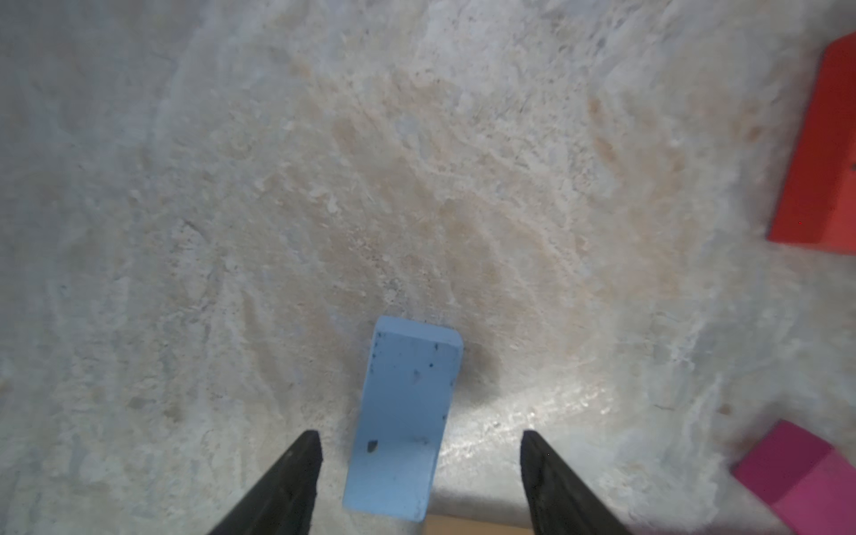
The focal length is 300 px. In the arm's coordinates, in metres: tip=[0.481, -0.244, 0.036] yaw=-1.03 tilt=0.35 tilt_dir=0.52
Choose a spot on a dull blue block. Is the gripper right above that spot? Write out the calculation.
Dull blue block: at (417, 351)
Going straight down, the gripper lands at: (422, 441)
Offset right in the image ≈ -0.001 m
Offset up in the image ≈ 0.027 m
Image right, in the arm's axes = (cos(yaw), sin(yaw)) = (cos(-1.03), sin(-1.03)) = (0.515, -0.857)
Image up, in the arm's axes = (-sin(yaw), cos(yaw)) = (0.857, 0.515)
Move = offset right * image right + offset up * image up = -0.001 * (0.515, -0.857) + 0.027 * (0.857, 0.515) = (0.023, 0.015) m
Target = tip + move = (0.481, -0.244) + (0.023, 0.015) = (0.504, -0.229) m
Distance to move = sqrt(0.023^2 + 0.015^2) = 0.027 m
Lined up (within 0.02 m)? 0.027 >= 0.02, so no
